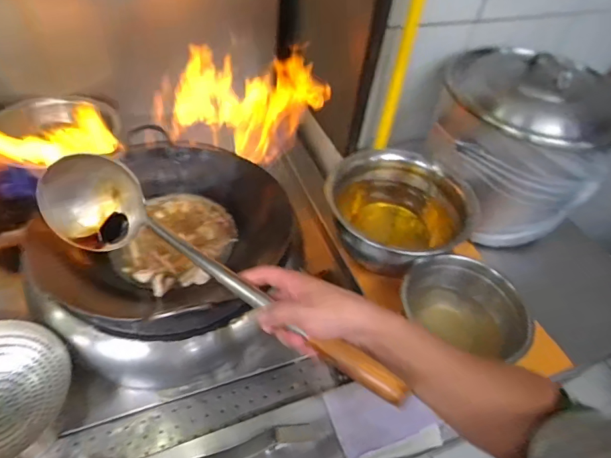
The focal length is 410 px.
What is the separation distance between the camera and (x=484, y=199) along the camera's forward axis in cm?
84.8

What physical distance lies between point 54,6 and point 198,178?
568 millimetres

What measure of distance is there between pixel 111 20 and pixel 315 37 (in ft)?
1.697

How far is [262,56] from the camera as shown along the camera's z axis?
3.689 feet

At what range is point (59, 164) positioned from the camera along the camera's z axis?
54.0 centimetres

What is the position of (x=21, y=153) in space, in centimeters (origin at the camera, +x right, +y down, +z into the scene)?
(-51.7, -13.7, 73.7)

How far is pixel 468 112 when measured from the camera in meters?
0.737

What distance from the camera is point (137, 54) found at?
42.95 inches

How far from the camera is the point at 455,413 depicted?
414mm

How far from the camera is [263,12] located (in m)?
1.069

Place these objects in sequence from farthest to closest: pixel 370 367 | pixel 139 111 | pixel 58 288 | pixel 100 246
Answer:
pixel 139 111
pixel 58 288
pixel 100 246
pixel 370 367

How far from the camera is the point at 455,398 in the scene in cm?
41.2

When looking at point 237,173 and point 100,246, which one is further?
point 237,173

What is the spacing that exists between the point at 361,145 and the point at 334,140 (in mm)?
99

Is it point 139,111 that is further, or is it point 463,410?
point 139,111

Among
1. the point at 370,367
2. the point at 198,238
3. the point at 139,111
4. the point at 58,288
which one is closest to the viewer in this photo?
the point at 370,367

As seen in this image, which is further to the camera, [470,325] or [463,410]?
[470,325]

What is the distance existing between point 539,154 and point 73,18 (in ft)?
3.551

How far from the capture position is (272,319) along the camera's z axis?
17.22 inches

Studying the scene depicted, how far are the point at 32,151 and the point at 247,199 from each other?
0.404 m

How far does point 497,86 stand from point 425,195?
0.835 feet

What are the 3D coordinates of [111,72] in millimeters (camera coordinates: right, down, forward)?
(-523, -421, 1097)

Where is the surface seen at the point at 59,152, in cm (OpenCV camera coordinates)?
(-46.7, -14.6, 77.0)
